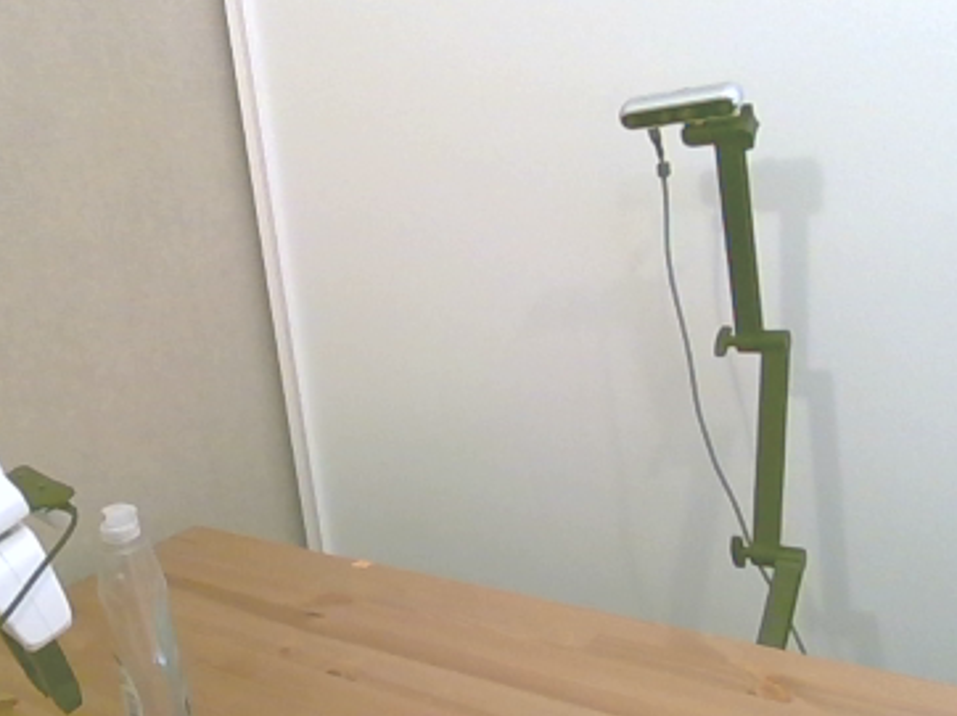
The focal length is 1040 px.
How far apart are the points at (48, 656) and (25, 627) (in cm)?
9.0
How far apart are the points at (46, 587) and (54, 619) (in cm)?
2.3
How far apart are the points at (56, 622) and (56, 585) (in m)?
0.03
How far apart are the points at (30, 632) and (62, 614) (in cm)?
2.3
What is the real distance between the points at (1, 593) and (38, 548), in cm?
3.6
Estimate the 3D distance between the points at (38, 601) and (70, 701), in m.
0.14
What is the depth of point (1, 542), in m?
0.68
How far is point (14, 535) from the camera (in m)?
0.68
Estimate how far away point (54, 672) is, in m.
0.77
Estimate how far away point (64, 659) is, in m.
0.77
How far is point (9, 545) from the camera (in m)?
0.68
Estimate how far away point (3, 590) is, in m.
0.67
